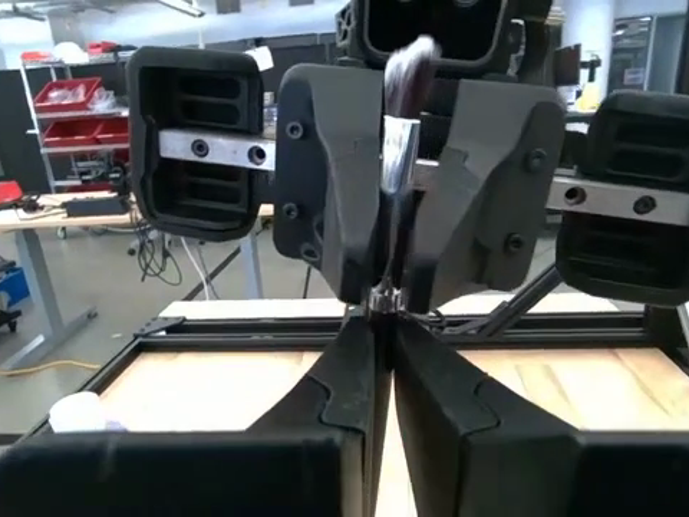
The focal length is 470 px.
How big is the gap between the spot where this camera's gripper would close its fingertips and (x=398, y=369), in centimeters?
1.9

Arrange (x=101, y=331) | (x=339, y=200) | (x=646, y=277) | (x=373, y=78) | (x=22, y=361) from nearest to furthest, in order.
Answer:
(x=339, y=200) → (x=373, y=78) → (x=646, y=277) → (x=22, y=361) → (x=101, y=331)

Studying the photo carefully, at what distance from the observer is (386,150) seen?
0.102 metres

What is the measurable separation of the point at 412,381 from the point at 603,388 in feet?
1.821

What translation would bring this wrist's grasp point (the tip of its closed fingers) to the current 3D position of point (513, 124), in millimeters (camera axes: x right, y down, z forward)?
(35, -55, 13)

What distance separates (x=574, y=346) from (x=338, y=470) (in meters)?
0.671

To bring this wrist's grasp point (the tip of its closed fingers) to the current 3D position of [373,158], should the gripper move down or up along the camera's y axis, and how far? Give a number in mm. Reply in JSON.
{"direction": "up", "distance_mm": 43}

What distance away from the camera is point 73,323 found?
2.739 meters

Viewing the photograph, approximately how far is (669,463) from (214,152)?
0.145 m

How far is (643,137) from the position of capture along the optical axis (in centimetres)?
14.0

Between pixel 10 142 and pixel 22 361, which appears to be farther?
pixel 10 142

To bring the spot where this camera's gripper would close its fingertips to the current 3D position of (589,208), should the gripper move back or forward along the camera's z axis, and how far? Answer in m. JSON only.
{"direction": "forward", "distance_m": 0.033}

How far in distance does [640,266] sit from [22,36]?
573.7cm

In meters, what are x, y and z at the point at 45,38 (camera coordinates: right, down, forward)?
(-2.908, -2.141, 4.465)

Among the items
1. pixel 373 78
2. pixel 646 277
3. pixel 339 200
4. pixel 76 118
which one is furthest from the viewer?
pixel 76 118

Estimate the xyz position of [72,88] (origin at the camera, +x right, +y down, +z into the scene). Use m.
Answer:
(-2.596, -1.623, 4.390)

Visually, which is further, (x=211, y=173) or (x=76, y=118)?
(x=76, y=118)

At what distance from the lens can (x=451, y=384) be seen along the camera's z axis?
7.2cm

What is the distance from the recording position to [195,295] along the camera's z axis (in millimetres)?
3135

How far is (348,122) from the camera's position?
122mm

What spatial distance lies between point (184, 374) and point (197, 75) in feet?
1.791

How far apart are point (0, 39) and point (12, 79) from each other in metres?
0.379

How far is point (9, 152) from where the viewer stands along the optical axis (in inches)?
178.19

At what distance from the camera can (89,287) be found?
3366 millimetres

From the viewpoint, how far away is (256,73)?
0.151 m

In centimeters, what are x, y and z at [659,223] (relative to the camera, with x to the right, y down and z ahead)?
(10.1, -1.1, 14.9)

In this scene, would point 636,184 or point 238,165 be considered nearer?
point 636,184
